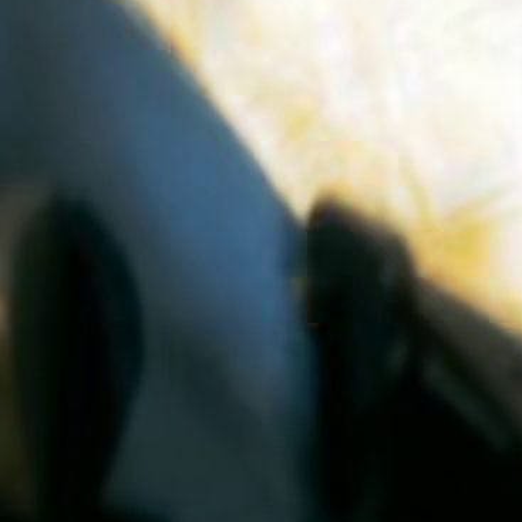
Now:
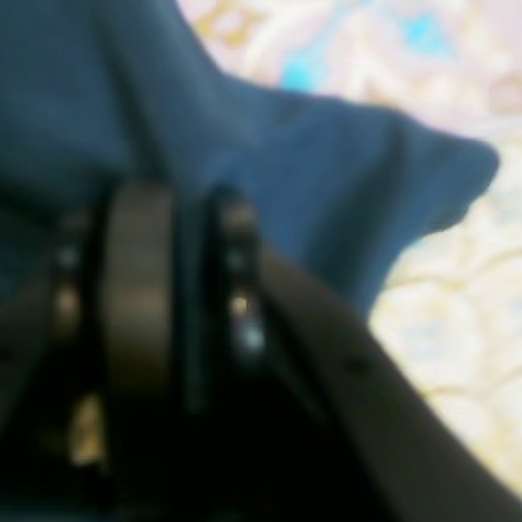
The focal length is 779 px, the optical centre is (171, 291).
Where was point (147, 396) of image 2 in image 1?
moved
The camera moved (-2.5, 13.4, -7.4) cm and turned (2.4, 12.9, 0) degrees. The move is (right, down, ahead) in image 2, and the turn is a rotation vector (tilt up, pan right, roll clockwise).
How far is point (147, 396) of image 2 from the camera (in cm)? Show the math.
Same point in image 1: it moved, so can't triangulate
Depth ≈ 9.4 cm
